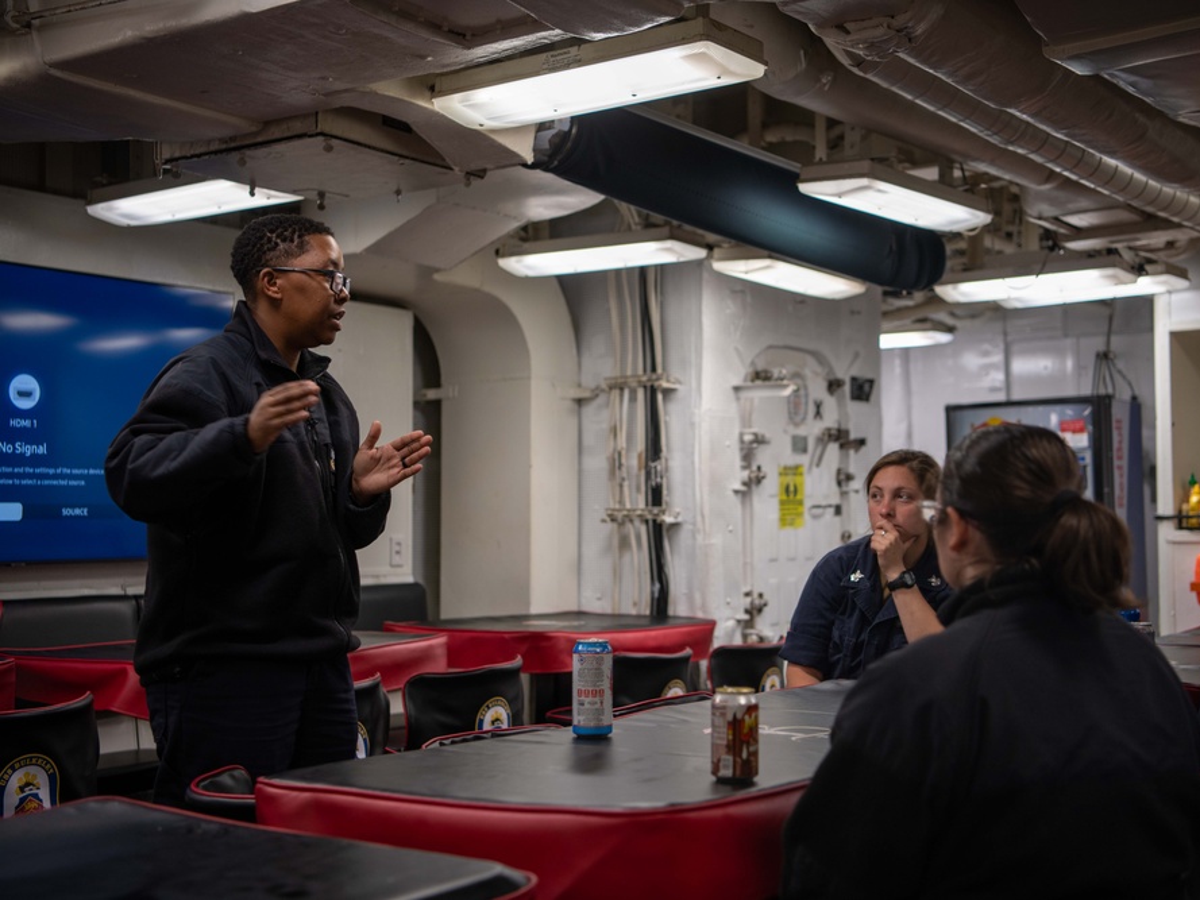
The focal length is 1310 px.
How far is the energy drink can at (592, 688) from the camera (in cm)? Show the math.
Edges: (592, 638), (592, 737)
Real size: about 18.8 cm
Apparent size = 737 - 638 = 99 px
Depth = focal length * real size / apparent size = 1310 * 18.8 / 99 = 248.8 cm
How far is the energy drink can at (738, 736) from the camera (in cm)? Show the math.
Edges: (735, 686), (735, 785)
Real size: about 15.3 cm
Apparent size = 785 - 686 = 99 px
Depth = focal length * real size / apparent size = 1310 * 15.3 / 99 = 202.5 cm
